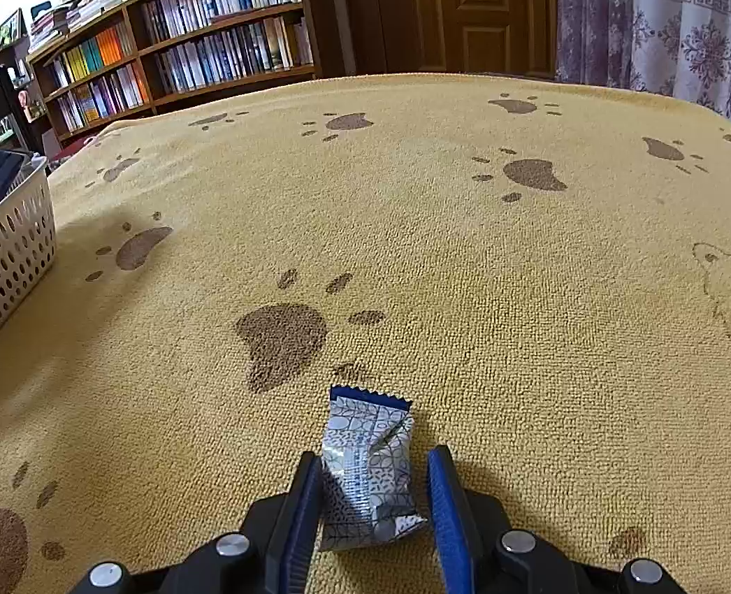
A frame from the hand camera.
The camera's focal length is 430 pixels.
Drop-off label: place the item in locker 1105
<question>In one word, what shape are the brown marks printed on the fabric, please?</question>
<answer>Pawprints</answer>
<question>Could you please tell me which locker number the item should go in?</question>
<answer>The item should go in locker 1105.</answer>
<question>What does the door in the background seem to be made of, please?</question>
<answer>It looks like wood.</answer>
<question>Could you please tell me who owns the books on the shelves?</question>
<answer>Sorry, the photo can't show that.</answer>
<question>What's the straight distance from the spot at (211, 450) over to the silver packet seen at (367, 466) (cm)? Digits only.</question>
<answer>5.7</answer>
